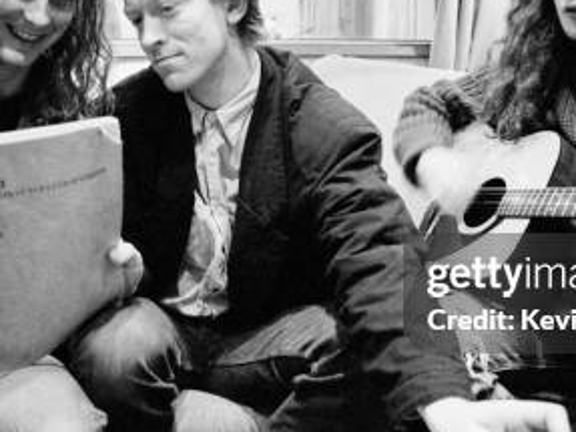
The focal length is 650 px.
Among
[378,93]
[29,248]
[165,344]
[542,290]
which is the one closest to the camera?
[29,248]

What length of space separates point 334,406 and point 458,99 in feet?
2.59

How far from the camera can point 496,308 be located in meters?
1.30

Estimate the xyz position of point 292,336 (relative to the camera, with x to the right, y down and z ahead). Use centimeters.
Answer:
(1, 20, 111)

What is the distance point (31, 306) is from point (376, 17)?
10.8ft

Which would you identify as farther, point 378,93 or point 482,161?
point 378,93

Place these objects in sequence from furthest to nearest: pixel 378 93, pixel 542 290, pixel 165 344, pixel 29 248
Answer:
1. pixel 378 93
2. pixel 542 290
3. pixel 165 344
4. pixel 29 248

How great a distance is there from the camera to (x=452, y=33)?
8.22 ft

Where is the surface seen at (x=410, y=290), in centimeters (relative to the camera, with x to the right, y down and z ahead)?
(18, 11, 97)

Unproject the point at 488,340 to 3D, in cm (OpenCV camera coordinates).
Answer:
(38, 23, 125)

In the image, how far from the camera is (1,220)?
2.53ft

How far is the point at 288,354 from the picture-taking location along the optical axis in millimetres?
1096

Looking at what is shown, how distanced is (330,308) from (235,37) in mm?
531

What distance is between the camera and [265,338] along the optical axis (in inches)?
44.7

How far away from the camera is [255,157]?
112cm

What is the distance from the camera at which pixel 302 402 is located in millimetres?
1035

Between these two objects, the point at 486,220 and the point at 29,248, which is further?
the point at 486,220

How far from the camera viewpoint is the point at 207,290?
118 cm

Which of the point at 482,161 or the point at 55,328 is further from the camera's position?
the point at 482,161

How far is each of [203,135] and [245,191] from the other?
15 cm

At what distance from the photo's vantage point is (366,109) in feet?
6.01

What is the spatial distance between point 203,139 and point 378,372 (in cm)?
52

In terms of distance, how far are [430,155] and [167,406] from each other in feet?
2.43
